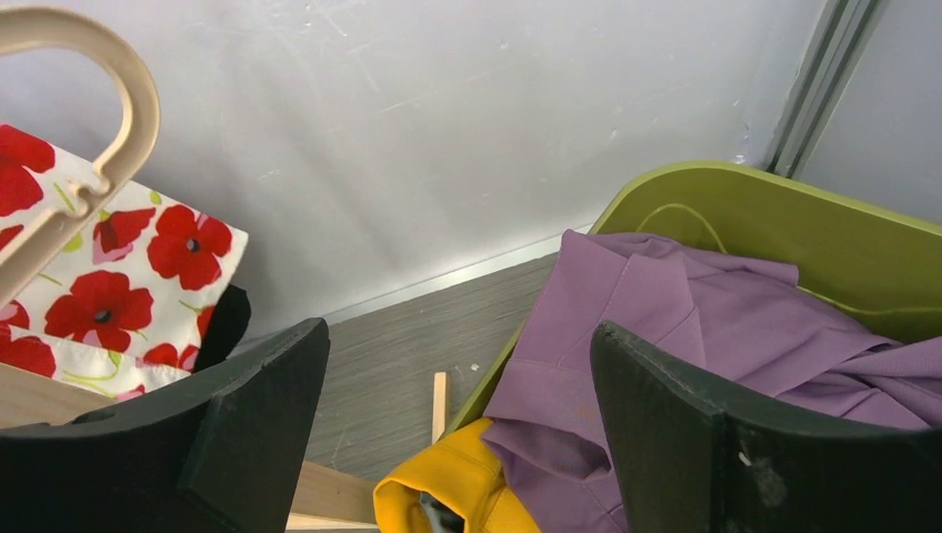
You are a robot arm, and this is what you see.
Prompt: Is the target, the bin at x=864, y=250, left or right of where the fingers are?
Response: right

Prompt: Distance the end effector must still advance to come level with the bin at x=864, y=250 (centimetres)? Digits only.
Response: 14.8

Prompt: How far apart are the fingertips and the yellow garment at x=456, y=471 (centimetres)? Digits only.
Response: 15.4

